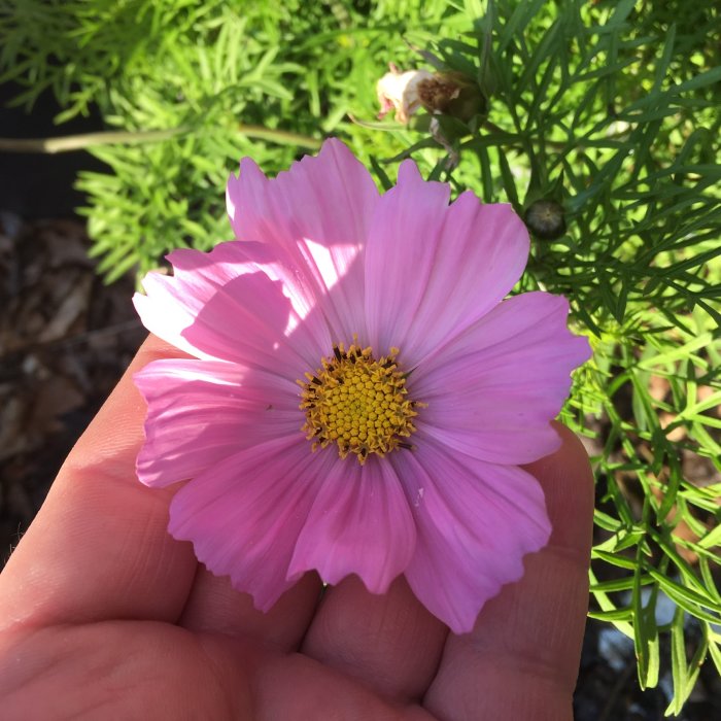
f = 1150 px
lens-to-pink petal at [436, 264] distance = 159 mm
the flower disc florets est. width = 19 mm
required jaw opening for the pink cosmos flower = 69 mm
grip width for the pink petal at [436, 264] = 24 mm
